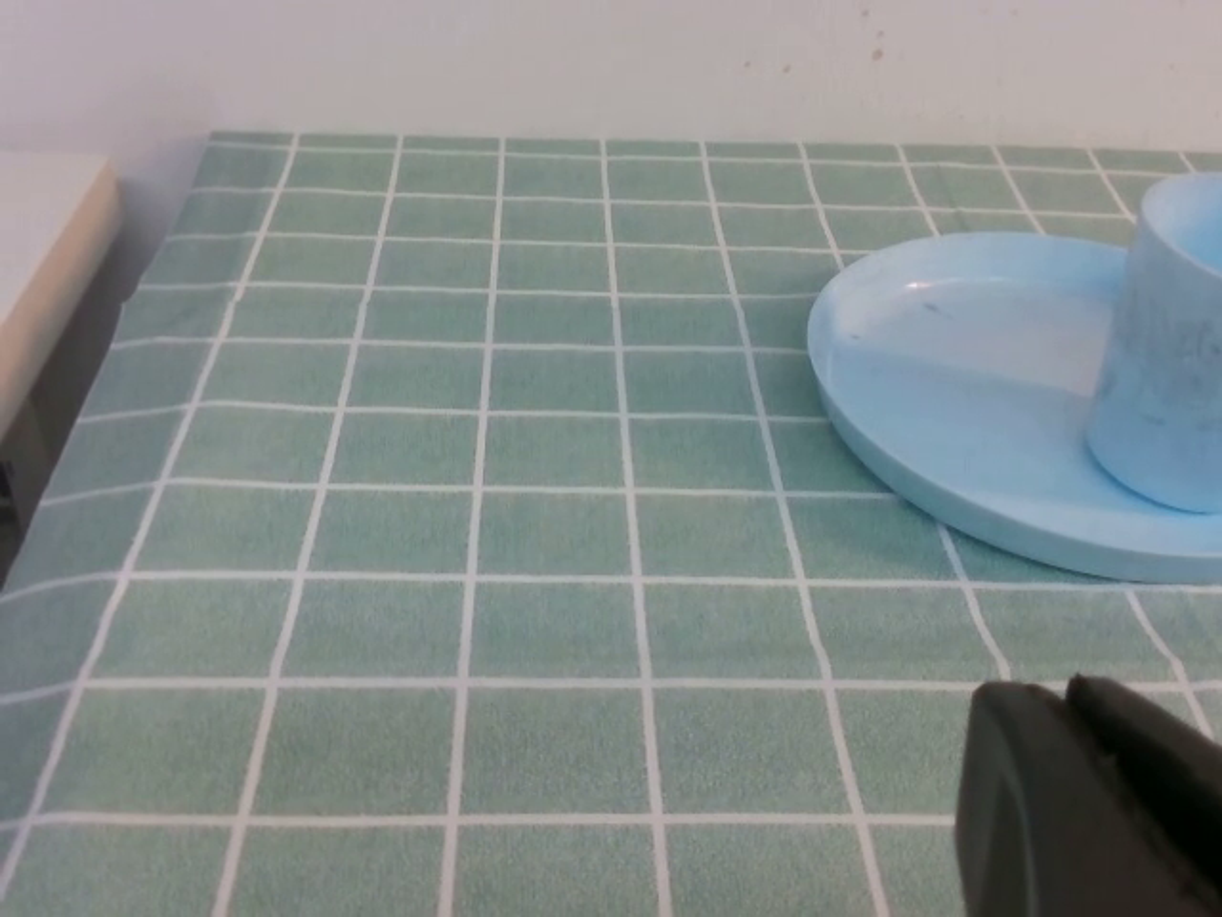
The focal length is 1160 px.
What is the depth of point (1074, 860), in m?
0.080
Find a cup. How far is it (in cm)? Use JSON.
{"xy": [1156, 411], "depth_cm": 37.9}
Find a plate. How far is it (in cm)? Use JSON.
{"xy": [957, 344], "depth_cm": 47.2}
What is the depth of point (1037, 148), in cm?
62.4
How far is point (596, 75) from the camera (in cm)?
57.9
